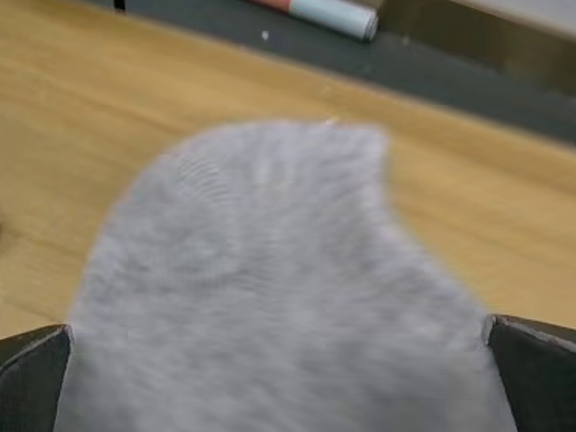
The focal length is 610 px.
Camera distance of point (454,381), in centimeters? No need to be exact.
Somewhere near 11 centimeters.
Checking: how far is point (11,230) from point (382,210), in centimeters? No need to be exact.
Roughly 8 centimeters in a straight line.
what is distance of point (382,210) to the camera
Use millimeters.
Around 129 millimeters.
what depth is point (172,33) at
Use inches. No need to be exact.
Around 7 inches.
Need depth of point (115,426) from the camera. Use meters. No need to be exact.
Its depth is about 0.10 meters.
